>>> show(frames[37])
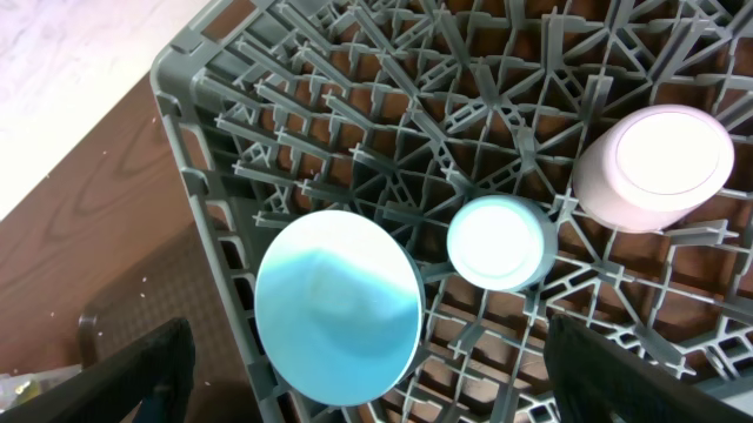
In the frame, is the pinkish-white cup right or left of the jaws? Right
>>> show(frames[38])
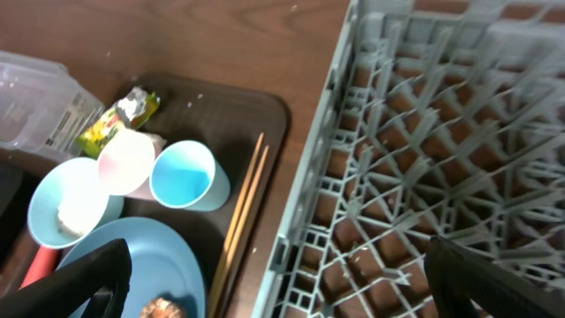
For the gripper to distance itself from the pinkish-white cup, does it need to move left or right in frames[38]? Right
